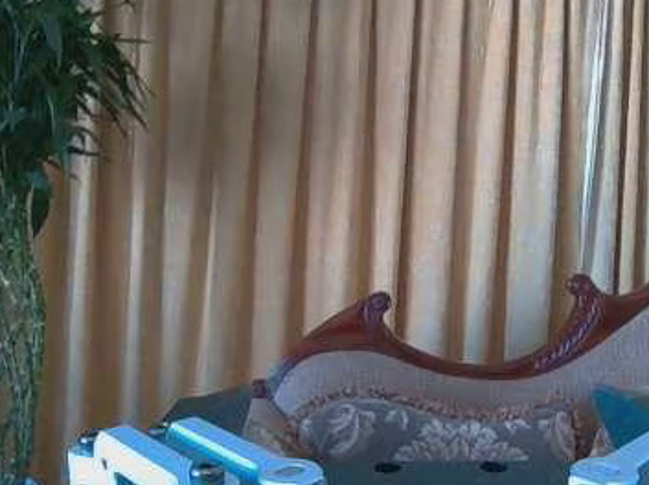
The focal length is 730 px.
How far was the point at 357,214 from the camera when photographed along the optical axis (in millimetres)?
2539

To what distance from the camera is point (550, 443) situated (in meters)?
1.717

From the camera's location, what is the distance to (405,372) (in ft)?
6.423

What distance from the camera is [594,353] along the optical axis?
194.9cm

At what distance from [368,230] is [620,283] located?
0.902 meters

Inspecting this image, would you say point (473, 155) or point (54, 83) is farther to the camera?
point (473, 155)

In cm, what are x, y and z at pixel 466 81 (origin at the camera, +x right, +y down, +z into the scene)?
(49.8, -56.4, 249.8)

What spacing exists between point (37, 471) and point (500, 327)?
67.12 inches

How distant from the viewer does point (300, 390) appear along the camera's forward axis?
1.923m

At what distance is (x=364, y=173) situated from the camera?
99.95 inches

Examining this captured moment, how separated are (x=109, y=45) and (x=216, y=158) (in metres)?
0.642

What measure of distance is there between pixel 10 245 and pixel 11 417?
44.8 cm

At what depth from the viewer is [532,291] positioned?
8.134ft

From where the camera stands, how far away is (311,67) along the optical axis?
2.537m

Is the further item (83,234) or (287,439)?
(83,234)

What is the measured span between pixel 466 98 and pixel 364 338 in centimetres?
99.7

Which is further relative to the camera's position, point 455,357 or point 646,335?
point 455,357

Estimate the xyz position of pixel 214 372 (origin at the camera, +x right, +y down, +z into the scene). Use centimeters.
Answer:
(-38.5, 45.9, 261.6)

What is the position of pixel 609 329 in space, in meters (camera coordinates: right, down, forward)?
(0.796, 0.244, 1.962)

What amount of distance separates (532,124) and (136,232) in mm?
1425

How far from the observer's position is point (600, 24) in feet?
8.019
